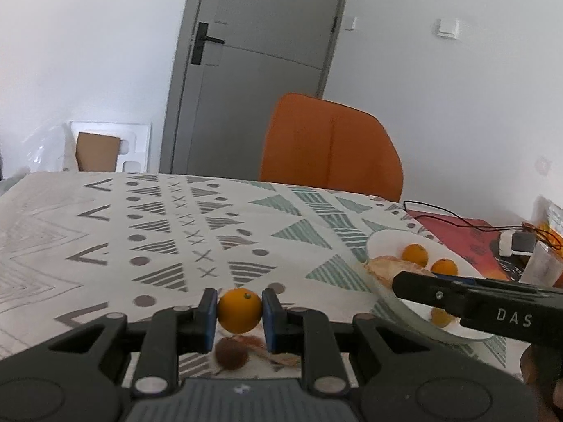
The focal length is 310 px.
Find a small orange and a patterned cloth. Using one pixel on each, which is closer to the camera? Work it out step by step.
Small orange: at (240, 305), depth ≈ 13.2 cm
Patterned cloth: at (70, 248), depth ≈ 27.4 cm
Depths: 13.2 < 27.4
Closer to the camera: small orange
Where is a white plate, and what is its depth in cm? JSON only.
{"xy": [388, 241], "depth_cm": 36.4}
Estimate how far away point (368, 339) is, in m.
0.079
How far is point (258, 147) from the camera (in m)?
1.751
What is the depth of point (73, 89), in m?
1.305
